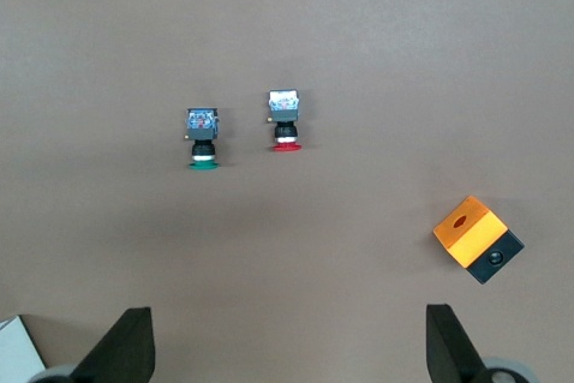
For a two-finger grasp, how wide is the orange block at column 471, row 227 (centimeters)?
6.9
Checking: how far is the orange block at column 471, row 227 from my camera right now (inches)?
22.2
